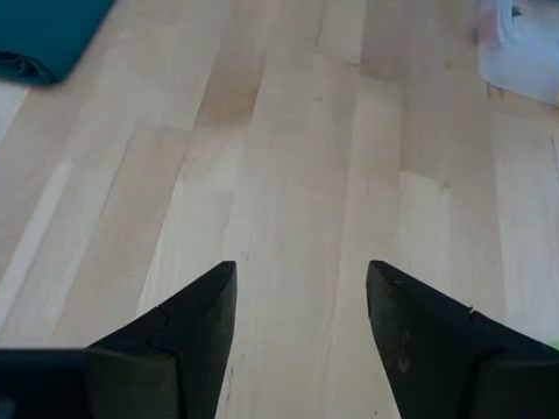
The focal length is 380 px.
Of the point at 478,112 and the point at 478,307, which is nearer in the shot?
the point at 478,307

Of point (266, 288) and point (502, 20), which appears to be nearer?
point (266, 288)

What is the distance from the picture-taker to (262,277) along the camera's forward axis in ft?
0.925

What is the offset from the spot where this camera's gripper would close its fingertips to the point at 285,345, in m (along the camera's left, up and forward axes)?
(0.003, -0.076, 0.156)

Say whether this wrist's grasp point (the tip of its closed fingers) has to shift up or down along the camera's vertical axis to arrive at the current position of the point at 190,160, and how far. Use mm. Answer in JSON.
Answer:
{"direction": "up", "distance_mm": 61}

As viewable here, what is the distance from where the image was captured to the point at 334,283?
11.41 inches

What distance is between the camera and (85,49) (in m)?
0.339

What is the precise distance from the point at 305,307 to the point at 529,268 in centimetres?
20.0

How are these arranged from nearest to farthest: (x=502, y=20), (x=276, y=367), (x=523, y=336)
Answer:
(x=523, y=336) < (x=276, y=367) < (x=502, y=20)

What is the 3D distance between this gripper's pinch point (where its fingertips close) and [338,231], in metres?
0.202

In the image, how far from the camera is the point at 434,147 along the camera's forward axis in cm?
36.0

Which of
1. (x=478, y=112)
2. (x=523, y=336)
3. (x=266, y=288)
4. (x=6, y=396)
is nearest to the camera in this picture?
(x=6, y=396)

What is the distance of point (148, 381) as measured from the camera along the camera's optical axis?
0.048 m

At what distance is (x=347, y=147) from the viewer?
0.343 m

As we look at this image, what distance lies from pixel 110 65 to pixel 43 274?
0.193 meters

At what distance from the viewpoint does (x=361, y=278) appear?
0.295 meters

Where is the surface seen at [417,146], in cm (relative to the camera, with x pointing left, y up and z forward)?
(-12.9, 5.9, 35.7)

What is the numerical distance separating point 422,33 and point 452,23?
0.152ft

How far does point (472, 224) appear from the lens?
33.2cm

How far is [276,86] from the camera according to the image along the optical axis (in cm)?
35.8

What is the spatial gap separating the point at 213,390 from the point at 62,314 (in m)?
0.215

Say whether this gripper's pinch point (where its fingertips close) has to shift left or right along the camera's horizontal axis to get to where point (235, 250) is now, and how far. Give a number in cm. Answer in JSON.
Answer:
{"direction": "left", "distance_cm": 4.1}

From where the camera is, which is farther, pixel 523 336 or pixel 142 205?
pixel 142 205

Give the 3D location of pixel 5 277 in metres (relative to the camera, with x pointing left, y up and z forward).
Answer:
(0.188, -0.047, 0.251)

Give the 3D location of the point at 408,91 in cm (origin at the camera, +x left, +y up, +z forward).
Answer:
(-12.9, 11.9, 38.3)

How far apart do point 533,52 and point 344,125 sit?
0.610 ft

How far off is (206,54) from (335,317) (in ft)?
0.878
